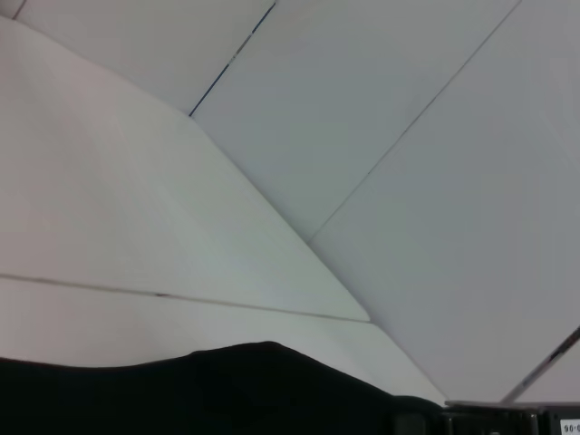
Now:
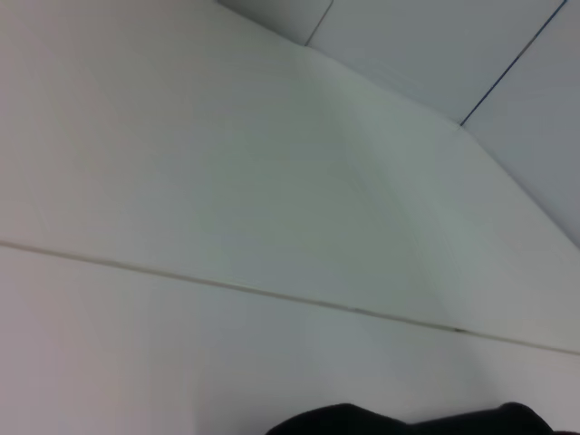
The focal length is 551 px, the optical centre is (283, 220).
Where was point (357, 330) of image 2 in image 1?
[40, 298]
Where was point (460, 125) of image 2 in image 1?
[189, 116]
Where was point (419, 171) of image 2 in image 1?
[138, 153]
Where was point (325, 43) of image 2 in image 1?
[37, 20]
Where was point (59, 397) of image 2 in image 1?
out of view
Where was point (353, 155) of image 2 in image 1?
[61, 132]
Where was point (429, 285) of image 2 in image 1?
[133, 255]
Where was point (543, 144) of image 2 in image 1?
[259, 135]
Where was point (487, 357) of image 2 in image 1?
[185, 316]
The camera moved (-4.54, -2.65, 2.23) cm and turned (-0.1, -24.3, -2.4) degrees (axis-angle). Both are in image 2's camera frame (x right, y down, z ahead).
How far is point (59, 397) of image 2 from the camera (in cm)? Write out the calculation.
In image 1: out of view, so can't triangulate
Depth ≈ 21.5 cm
